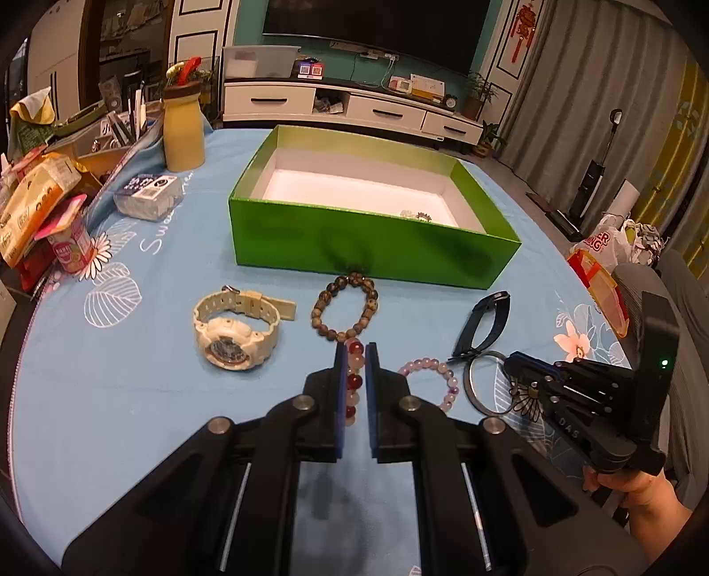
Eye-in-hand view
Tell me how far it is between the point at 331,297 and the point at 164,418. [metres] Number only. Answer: 0.17
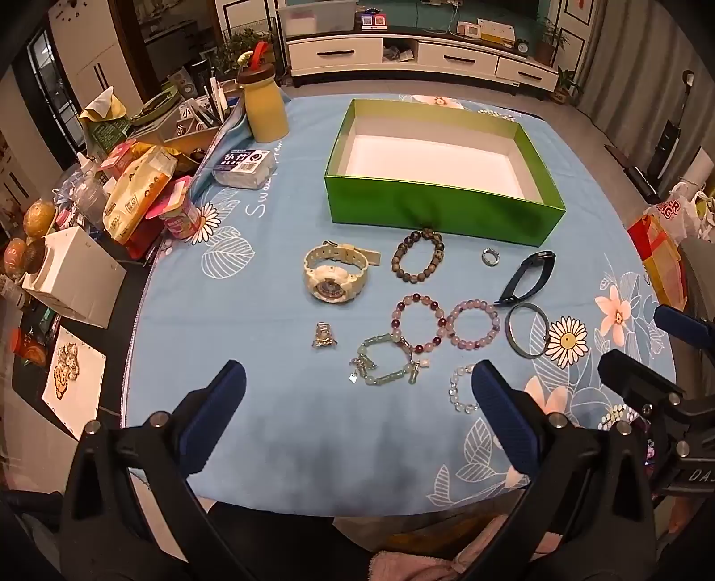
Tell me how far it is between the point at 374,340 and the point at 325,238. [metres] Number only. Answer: 0.13
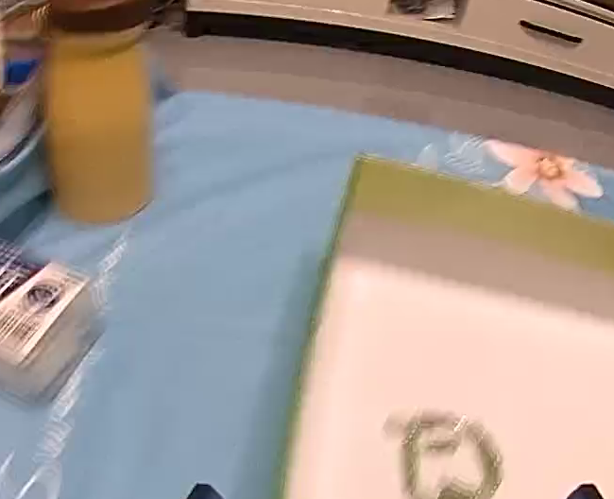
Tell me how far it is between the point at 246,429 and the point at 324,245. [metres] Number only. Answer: 0.14
